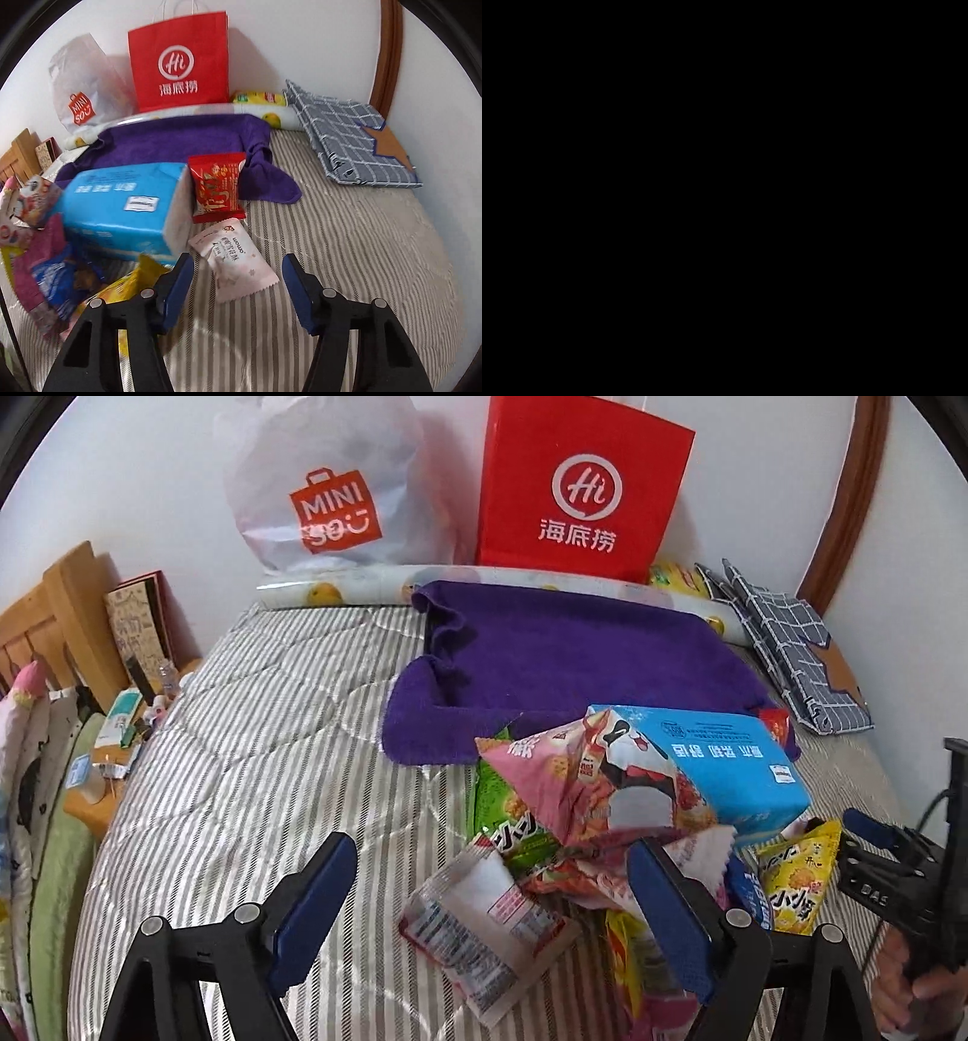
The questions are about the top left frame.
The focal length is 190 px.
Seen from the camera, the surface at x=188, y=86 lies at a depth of 33.4 cm.
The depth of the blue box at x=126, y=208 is 12.4 cm.
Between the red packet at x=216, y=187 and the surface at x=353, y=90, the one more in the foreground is the red packet at x=216, y=187.
